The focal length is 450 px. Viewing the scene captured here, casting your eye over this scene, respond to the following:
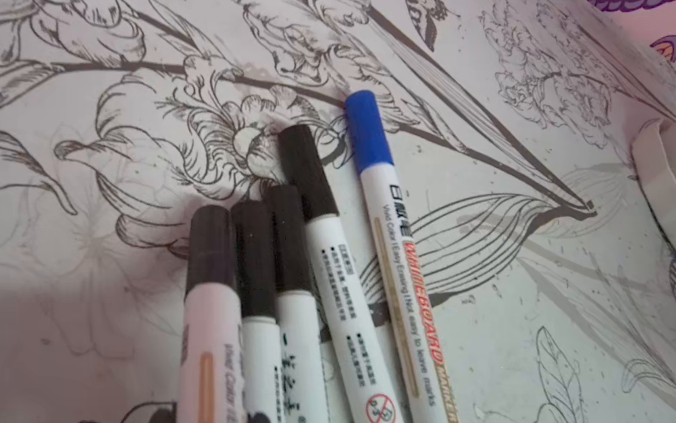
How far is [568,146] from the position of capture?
1.194ft

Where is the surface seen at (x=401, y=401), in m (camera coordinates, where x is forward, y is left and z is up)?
(0.169, -0.018, -0.059)

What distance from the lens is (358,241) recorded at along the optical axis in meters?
0.185

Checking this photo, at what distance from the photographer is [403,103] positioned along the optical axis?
0.247 metres

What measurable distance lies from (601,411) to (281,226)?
0.602ft

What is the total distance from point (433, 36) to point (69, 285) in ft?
0.858

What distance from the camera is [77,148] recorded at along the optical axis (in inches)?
4.65

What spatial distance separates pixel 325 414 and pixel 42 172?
0.324 ft

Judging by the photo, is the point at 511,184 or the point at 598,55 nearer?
the point at 511,184

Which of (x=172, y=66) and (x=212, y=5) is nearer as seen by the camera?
(x=172, y=66)

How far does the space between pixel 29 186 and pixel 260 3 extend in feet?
0.443

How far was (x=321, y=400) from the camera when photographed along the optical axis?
0.427 ft

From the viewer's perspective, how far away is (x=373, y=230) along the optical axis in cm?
18.7

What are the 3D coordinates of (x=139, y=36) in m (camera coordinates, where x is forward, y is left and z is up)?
(0.148, 0.070, 0.059)

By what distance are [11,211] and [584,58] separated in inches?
19.65

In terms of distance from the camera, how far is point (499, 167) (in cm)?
28.6

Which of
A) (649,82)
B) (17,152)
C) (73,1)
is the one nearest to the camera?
(17,152)

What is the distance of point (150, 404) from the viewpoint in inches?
4.34

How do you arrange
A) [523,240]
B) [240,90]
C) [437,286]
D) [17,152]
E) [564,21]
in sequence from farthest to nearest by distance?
1. [564,21]
2. [523,240]
3. [437,286]
4. [240,90]
5. [17,152]

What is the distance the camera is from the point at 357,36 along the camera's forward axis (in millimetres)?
245

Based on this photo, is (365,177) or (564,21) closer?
(365,177)

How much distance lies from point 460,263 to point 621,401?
4.21 inches

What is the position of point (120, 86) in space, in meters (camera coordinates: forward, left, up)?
(0.135, 0.071, 0.039)
